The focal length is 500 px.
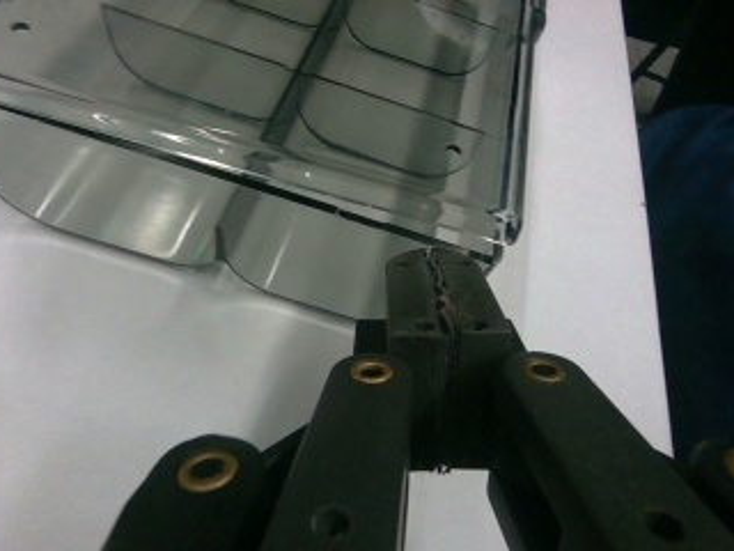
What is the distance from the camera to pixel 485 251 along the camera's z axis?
0.321ft

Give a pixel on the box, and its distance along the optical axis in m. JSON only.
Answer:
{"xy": [239, 150], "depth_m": 0.101}

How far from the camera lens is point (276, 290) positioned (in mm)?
135

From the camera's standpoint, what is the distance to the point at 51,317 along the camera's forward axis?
12.4 cm

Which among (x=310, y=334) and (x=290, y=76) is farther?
(x=290, y=76)

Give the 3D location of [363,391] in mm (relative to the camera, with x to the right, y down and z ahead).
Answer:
(0, 15, 66)

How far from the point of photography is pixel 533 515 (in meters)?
0.065

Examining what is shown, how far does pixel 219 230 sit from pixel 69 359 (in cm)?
4.8

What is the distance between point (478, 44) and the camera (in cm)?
21.5

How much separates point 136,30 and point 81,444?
126 mm

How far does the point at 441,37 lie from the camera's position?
21.5 cm

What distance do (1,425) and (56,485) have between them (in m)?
0.019

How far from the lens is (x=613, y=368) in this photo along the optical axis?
0.148m

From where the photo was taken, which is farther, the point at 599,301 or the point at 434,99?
the point at 434,99

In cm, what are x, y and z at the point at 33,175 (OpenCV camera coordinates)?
(-7.6, -2.3, 11.5)

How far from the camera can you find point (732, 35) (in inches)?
12.59

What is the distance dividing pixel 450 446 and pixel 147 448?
7.3 cm

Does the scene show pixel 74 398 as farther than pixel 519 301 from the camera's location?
No
